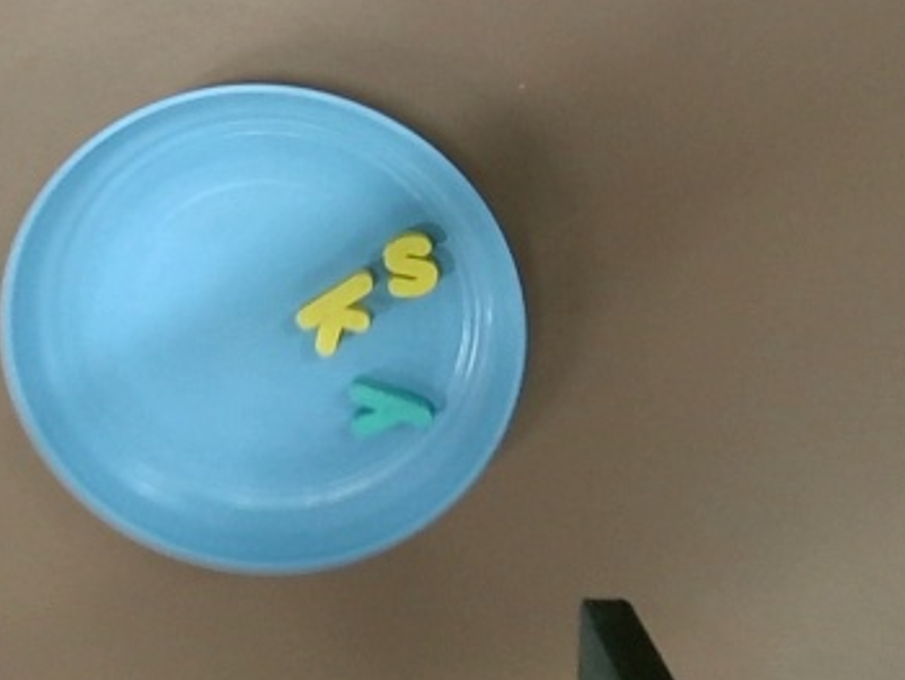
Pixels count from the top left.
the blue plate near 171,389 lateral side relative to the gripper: left
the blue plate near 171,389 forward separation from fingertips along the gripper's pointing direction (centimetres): 24
